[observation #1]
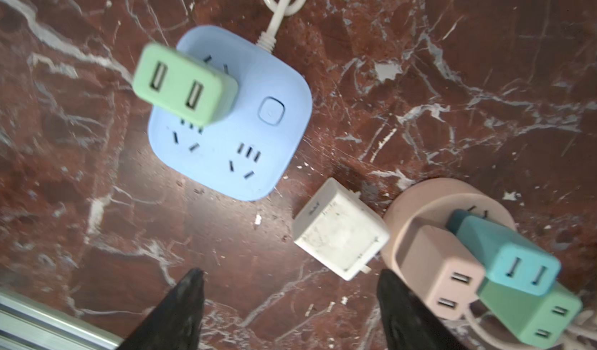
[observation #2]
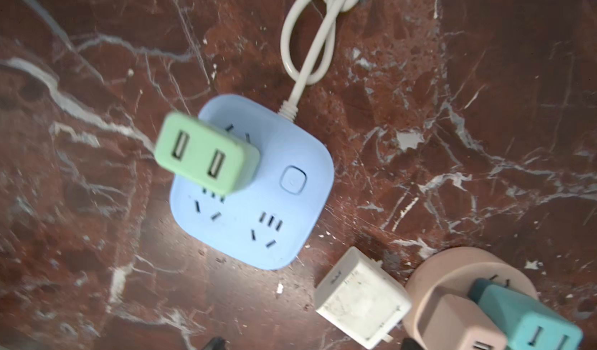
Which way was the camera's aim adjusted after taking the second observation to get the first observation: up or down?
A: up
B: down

B

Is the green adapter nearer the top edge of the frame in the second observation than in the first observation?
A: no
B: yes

A

